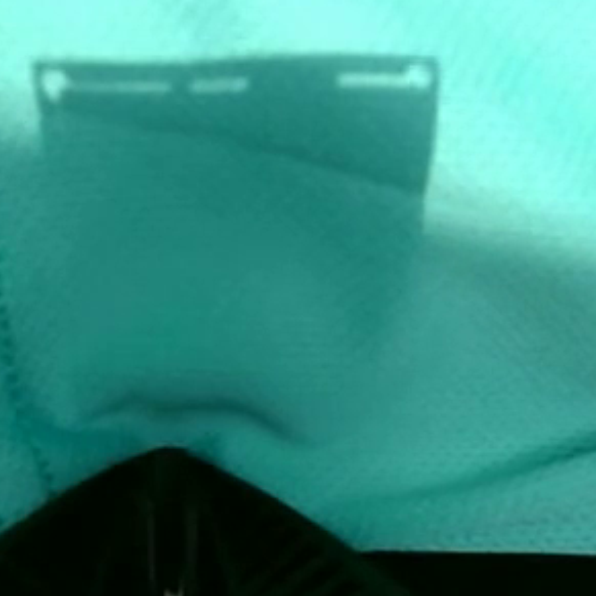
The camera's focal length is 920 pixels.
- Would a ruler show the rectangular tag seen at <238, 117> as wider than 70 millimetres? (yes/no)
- No
